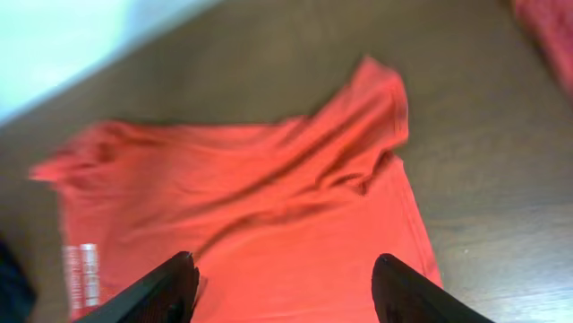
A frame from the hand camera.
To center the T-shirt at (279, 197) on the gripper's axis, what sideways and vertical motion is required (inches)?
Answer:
It's 0.3 in left and 5.5 in down.
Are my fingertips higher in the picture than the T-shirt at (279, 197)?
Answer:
No.
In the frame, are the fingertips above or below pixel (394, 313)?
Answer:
The fingertips appear above pixel (394, 313) in the frame.
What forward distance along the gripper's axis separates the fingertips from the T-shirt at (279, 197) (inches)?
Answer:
10.5 in or so.
